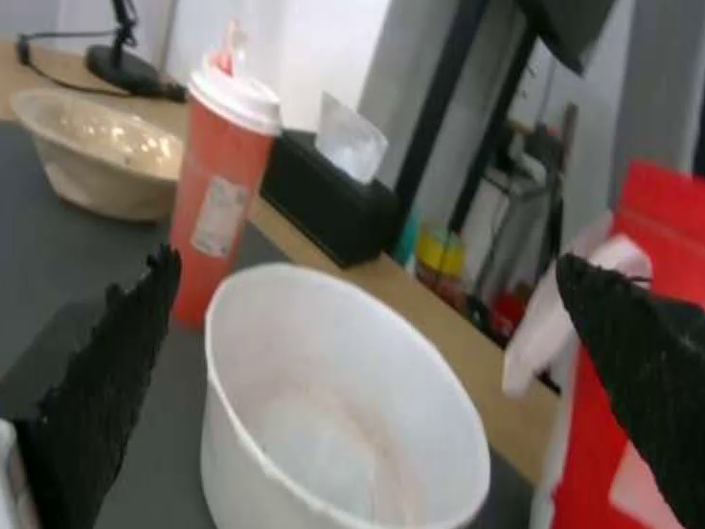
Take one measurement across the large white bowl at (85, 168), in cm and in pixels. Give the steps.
True span ≈ 12.5 cm
Opposite edges: (74, 202), (108, 106)
Apparent span = √((108 − 74)² + (202 − 106)²) = 102 px
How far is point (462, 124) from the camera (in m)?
1.218
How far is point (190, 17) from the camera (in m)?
1.087
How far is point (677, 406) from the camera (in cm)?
8.9
